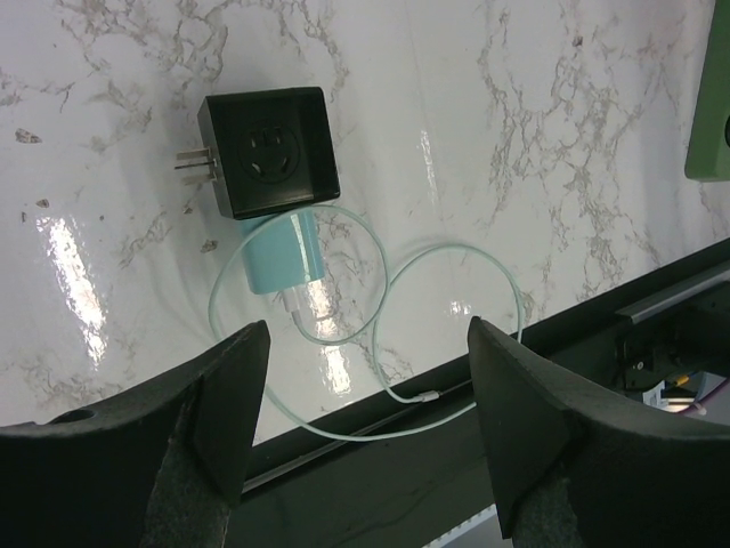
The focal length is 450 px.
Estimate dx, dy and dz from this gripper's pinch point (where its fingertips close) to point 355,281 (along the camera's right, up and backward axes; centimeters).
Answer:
(-1.0, 1.4, -16.8)

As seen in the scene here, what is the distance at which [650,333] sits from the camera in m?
0.452

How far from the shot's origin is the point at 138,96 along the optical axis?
9.61 inches

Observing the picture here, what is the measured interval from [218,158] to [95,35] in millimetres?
100

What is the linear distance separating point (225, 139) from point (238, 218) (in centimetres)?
3.8

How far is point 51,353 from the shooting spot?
245 millimetres

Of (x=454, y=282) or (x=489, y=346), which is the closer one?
(x=489, y=346)

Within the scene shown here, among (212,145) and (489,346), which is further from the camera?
(212,145)

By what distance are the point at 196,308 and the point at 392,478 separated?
20.4 centimetres

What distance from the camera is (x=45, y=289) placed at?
239 millimetres

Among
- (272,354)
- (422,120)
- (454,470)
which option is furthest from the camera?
(454,470)

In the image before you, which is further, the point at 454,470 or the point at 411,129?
the point at 454,470

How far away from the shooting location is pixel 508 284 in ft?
1.241

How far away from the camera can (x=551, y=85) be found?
36.5cm

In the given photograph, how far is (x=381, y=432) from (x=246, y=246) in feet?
0.624

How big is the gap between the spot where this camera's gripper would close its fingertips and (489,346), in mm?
43

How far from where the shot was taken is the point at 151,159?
0.251 meters

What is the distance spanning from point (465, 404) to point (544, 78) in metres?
0.276

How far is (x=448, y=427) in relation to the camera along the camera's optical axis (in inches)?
14.57

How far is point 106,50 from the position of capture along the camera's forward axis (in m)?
0.235

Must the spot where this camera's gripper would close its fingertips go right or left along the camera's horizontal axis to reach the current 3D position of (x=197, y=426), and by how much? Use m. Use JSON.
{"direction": "left", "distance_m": 0.033}

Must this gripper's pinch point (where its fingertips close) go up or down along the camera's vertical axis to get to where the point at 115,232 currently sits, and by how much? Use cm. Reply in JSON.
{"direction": "up", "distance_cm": 4.3}

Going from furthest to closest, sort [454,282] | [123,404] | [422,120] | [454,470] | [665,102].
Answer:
[665,102] > [454,470] > [454,282] > [422,120] > [123,404]

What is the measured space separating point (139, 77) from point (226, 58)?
0.049m

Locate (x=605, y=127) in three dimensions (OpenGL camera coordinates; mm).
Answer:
(210, 133, -399)

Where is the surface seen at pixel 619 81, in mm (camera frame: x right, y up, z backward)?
(224, 174, -398)

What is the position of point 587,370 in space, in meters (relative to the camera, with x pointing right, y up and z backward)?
(0.212, -0.093, -0.435)
